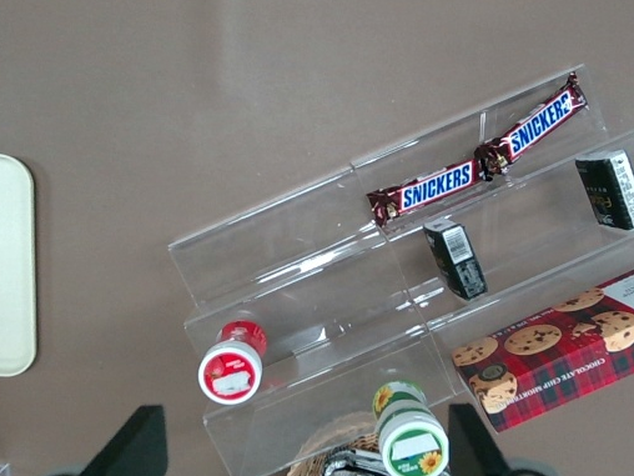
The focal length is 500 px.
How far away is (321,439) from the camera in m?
0.49

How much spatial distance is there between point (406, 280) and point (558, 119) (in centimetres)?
24.0

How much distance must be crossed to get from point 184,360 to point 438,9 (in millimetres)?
495

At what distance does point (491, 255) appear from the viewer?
581 millimetres

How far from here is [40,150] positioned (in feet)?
1.85

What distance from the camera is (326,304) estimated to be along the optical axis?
1.922 feet

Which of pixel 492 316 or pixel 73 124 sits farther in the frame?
pixel 73 124

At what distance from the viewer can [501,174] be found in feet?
1.69

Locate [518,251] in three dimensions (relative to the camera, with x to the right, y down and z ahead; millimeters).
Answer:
(240, 16, 579)

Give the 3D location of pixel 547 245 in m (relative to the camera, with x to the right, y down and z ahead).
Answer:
(0.274, 0.009, 0.576)

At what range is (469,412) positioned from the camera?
0.13 metres

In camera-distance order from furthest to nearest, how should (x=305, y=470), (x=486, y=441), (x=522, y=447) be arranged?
(x=522, y=447) → (x=305, y=470) → (x=486, y=441)

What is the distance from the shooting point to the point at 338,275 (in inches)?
22.89

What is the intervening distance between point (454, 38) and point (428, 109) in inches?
3.25

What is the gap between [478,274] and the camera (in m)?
0.45

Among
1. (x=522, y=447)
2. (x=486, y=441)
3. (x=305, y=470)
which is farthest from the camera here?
(x=522, y=447)

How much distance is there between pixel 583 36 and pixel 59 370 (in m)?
0.71

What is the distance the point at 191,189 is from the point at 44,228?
0.17 meters

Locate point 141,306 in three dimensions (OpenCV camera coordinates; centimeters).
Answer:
(-20.2, 8.0, 58.6)

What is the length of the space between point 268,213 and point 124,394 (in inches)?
10.84

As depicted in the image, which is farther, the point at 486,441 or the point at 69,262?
the point at 69,262

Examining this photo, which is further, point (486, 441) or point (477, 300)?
point (477, 300)

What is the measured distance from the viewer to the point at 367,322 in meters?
0.58
